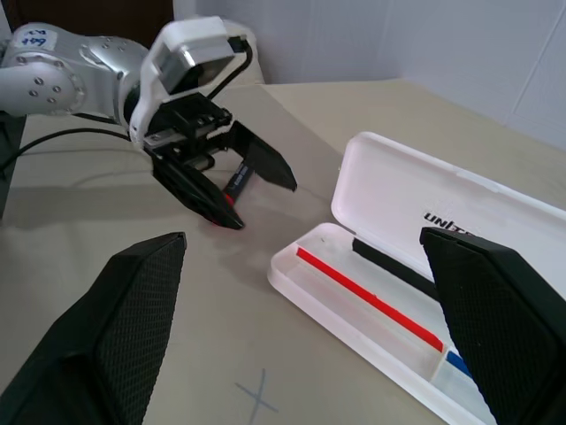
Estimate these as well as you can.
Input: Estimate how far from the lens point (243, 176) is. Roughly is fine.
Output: I'd estimate 16 inches.
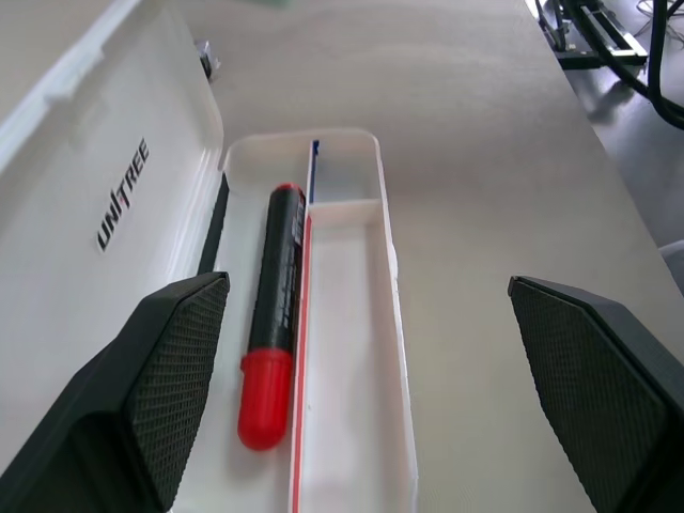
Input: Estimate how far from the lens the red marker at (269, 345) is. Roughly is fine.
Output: I'd estimate 6 inches.
